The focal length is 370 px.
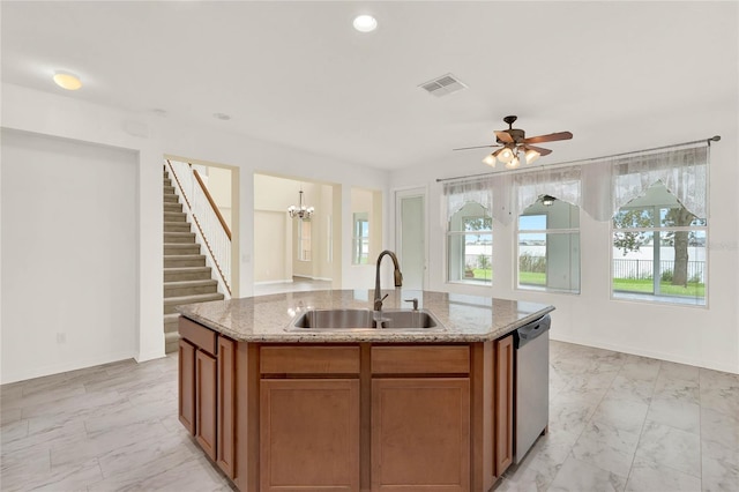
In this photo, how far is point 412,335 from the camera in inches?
66.7

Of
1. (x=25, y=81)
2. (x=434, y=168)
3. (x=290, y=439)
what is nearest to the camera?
(x=290, y=439)

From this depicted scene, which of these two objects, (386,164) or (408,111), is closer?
(408,111)

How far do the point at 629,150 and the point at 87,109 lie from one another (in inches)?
229

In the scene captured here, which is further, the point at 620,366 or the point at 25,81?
the point at 620,366

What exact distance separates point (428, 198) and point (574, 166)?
2275 mm

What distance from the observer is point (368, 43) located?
2.59 m

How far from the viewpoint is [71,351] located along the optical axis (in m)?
3.70

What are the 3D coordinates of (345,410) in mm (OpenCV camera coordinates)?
(-110, 767, 1735)

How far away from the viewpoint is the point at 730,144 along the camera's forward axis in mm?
3703

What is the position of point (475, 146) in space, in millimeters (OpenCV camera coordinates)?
(1471, -1391, 5184)

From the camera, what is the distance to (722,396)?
3088 millimetres

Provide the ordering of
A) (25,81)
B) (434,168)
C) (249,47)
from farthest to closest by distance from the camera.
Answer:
(434,168) > (25,81) > (249,47)

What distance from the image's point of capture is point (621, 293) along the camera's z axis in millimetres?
4461

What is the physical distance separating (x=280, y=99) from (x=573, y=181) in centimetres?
367

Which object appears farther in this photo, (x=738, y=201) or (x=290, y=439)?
(x=738, y=201)

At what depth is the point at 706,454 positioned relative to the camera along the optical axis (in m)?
2.24

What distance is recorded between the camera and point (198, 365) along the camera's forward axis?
2.15 metres

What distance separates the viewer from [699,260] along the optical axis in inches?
156

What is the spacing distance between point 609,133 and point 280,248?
8944mm

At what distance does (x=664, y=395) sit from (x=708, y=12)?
112 inches

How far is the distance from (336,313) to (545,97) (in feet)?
9.26

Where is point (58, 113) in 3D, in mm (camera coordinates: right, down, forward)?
(-2891, -1228, 3459)
